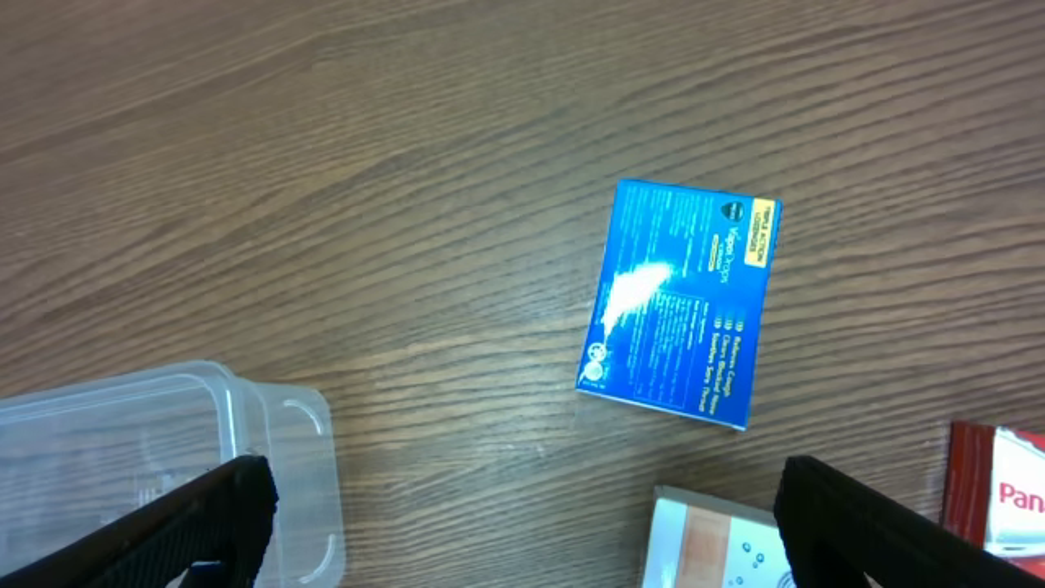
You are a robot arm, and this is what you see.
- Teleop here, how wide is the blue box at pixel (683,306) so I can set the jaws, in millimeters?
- About 79 mm
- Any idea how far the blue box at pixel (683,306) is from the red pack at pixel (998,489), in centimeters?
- About 14.9 cm
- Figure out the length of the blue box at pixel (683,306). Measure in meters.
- About 0.112 m
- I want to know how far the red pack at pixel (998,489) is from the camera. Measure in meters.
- About 0.223 m
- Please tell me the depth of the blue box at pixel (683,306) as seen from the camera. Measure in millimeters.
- About 262 mm
